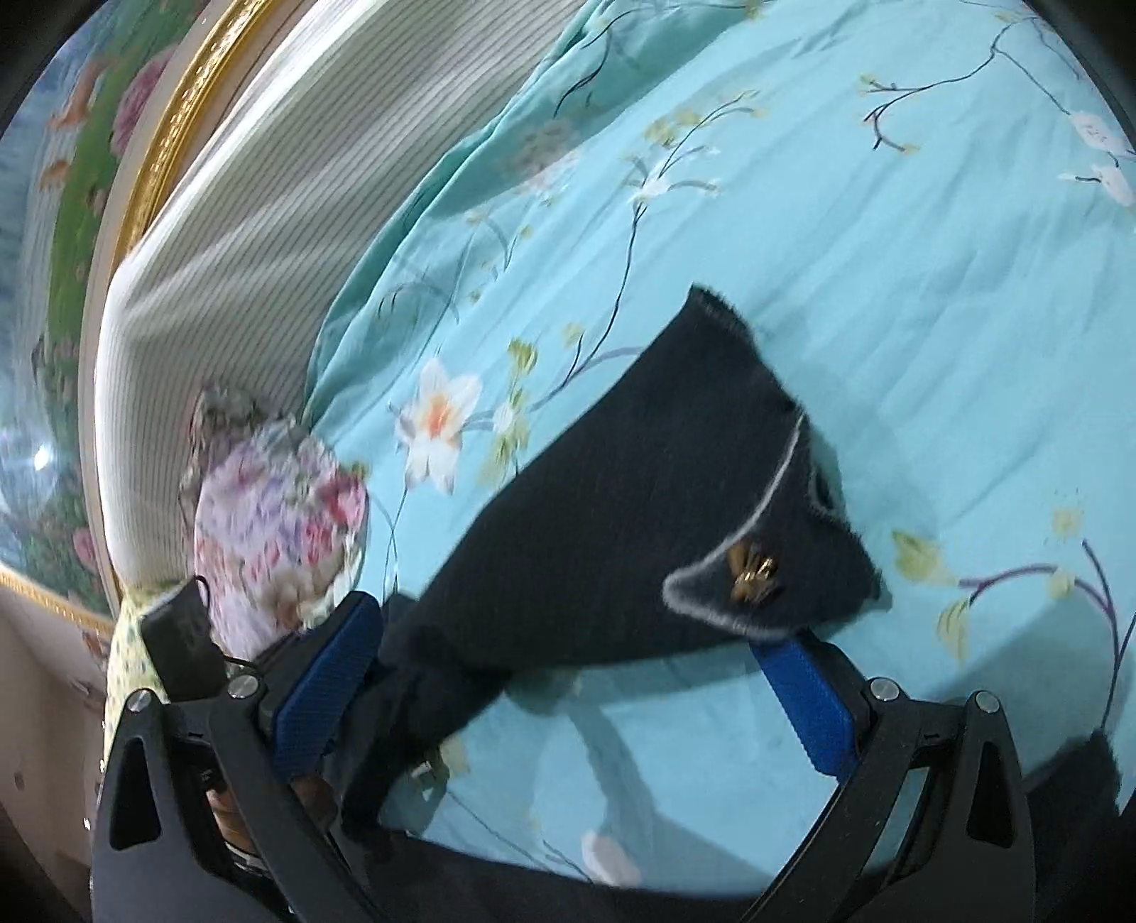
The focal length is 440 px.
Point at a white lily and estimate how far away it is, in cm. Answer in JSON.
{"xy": [434, 427], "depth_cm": 30.9}
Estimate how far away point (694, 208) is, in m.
0.158
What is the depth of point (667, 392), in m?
0.126
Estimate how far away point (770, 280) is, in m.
0.127
